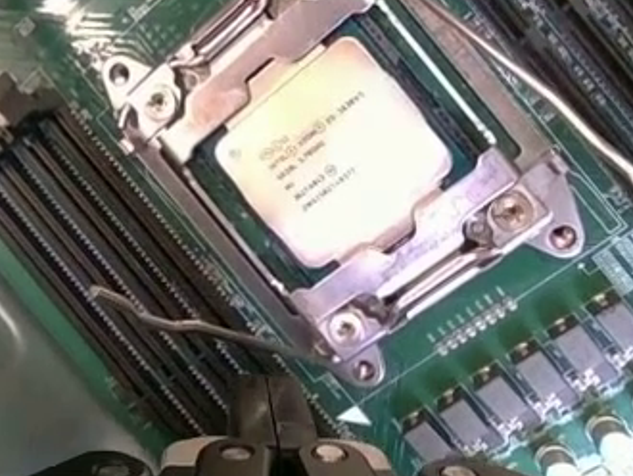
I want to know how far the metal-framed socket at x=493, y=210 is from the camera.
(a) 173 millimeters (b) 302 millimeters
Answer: (a)
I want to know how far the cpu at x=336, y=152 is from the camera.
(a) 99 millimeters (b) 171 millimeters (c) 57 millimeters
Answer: (b)
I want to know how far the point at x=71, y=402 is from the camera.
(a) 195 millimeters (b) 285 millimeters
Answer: (a)
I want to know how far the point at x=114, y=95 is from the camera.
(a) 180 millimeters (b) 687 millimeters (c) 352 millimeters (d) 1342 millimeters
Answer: (a)
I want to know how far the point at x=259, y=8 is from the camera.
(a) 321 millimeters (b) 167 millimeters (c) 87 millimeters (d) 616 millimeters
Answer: (b)
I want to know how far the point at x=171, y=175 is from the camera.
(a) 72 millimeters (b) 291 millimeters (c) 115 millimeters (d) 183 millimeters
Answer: (d)
